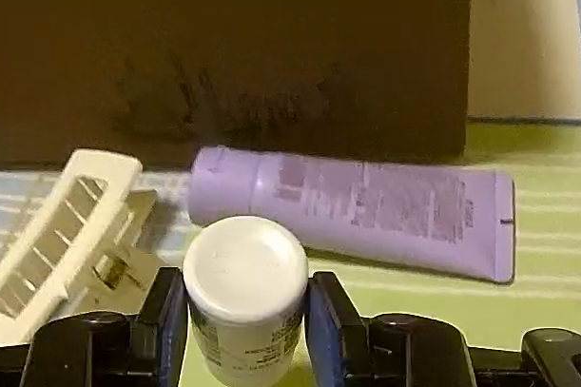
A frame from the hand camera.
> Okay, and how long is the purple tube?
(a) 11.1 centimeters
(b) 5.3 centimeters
(a)
